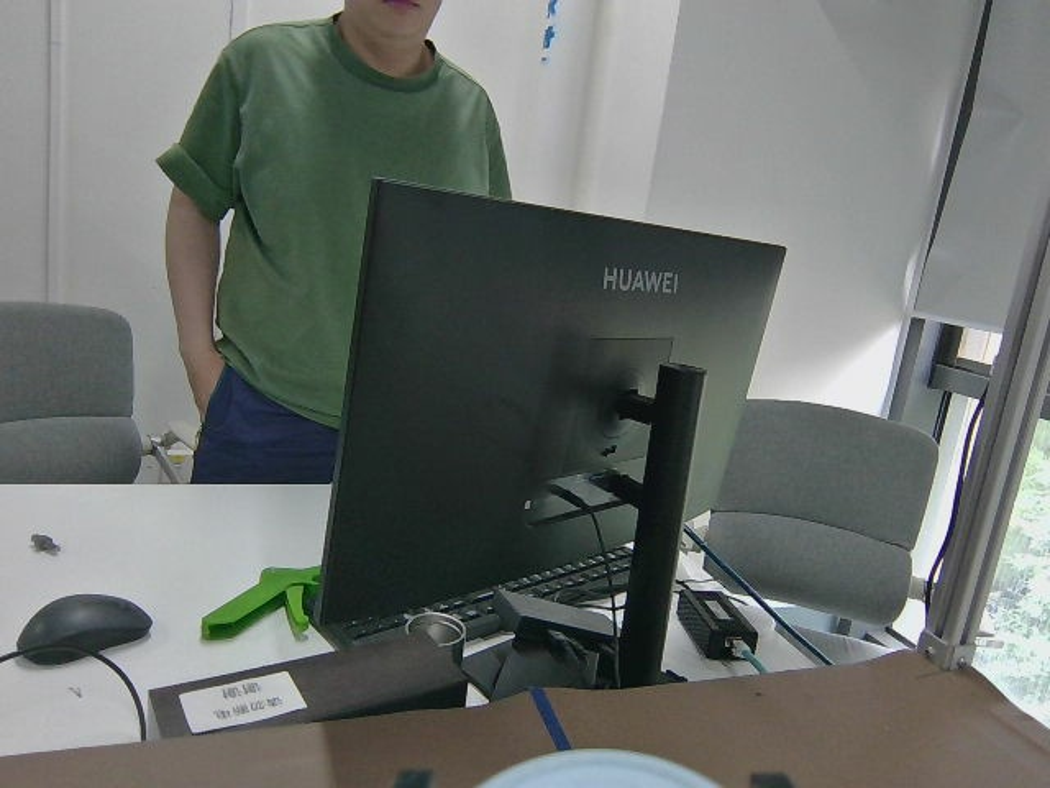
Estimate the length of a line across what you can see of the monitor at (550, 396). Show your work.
Actual size ≈ 31.4 cm
Endpoints: (523, 576), (579, 212)
Size in pixels = √((579 − 523)² + (576 − 212)²) = 368 px
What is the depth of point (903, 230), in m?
2.134
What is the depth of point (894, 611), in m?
1.517
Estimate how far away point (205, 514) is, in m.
1.001
